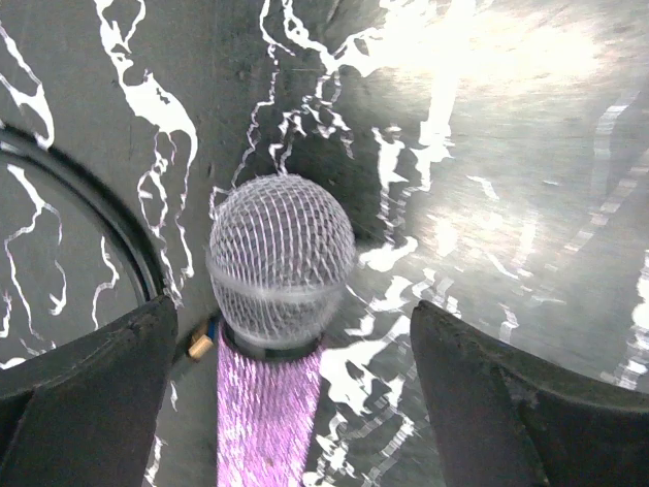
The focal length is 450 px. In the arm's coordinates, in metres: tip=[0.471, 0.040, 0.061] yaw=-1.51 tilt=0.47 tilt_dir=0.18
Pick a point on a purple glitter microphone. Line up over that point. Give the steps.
Purple glitter microphone: at (281, 253)
Spot straight below the gripper: (292, 305)
Offset right in the image ≈ -0.003 m
Offset up in the image ≈ 0.023 m
Image right, in the arm's axes = (cos(yaw), sin(yaw)) = (cos(-1.51), sin(-1.51)) = (0.061, -0.998)
Image up, in the arm's axes = (-sin(yaw), cos(yaw)) = (0.998, 0.061)
Move = offset right · image right + offset up · image up = -0.003 · (0.061, -0.998) + 0.023 · (0.998, 0.061) = (0.023, 0.004) m
New position = tip + move = (0.471, 0.040) + (0.023, 0.004) = (0.494, 0.044) m
Distance to move = √(0.023² + 0.004²) = 0.023 m
Lined up already (within 0.02 m)? 0.023 ≥ 0.02, so no
